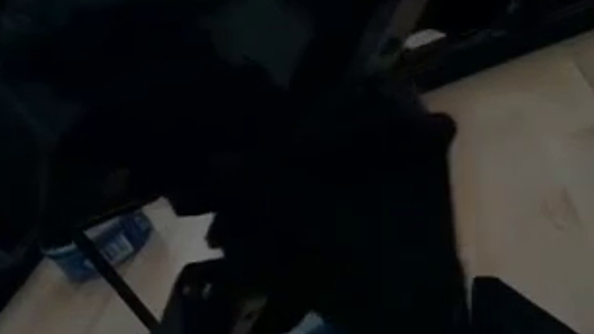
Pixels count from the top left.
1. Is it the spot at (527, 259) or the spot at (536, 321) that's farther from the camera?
the spot at (527, 259)
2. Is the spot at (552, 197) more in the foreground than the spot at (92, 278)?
yes
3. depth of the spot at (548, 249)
30.9cm
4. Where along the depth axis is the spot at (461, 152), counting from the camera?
43.5cm
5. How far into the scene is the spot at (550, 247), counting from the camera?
30.8cm
